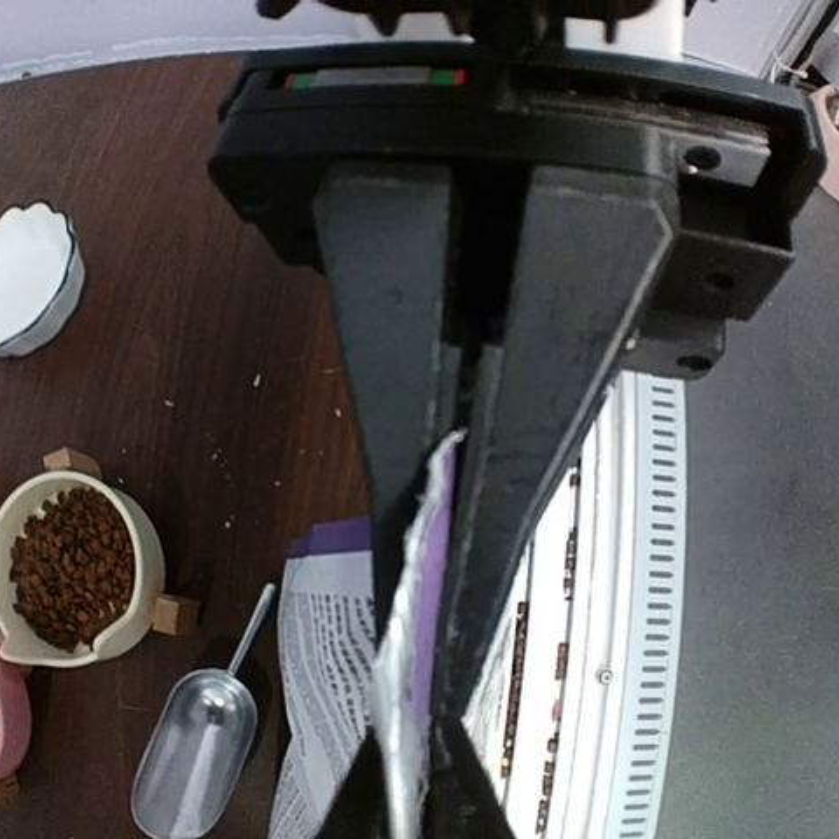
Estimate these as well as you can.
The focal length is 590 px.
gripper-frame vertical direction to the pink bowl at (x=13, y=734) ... down
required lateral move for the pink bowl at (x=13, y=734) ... left
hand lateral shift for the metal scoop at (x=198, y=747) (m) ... 0.14 left
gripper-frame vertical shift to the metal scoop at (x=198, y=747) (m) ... 0.23 down
